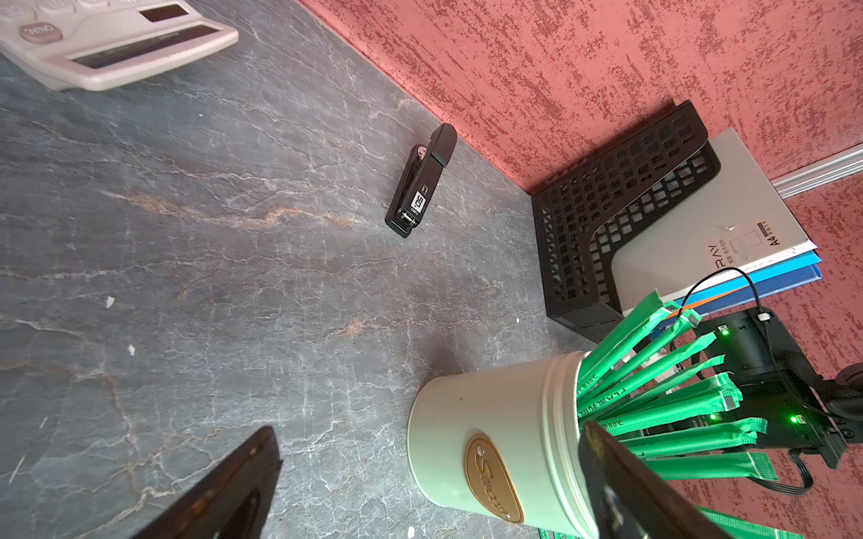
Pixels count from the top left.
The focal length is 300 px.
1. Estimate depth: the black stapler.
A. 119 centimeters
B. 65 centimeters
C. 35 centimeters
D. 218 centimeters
C.
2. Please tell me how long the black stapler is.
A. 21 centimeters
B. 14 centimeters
B.
